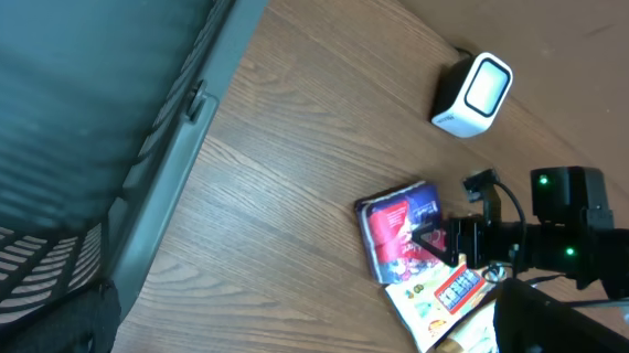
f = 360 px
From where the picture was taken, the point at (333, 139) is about 549 mm away.
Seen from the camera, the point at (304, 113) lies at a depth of 529 mm.
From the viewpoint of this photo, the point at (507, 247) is 462 mm away.
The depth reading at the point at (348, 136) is 561 mm.
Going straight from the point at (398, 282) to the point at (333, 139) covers 239 mm.
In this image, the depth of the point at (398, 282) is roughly 549 mm.
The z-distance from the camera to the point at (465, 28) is 630 mm.
